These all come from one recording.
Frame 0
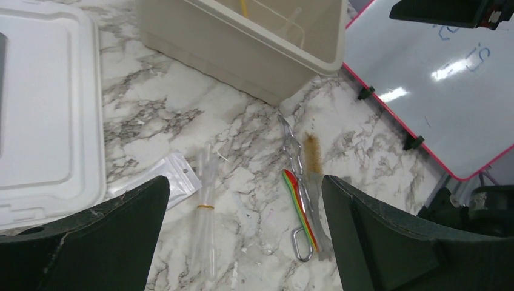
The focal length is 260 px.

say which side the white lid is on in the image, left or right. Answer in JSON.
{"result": "left"}

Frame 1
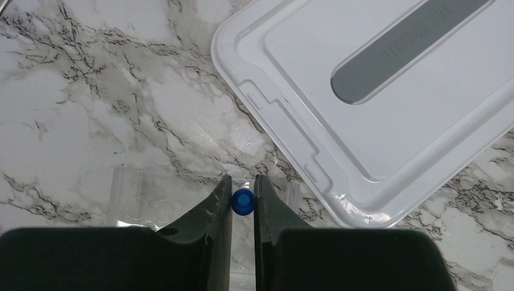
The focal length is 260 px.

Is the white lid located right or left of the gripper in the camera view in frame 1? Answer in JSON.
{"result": "right"}

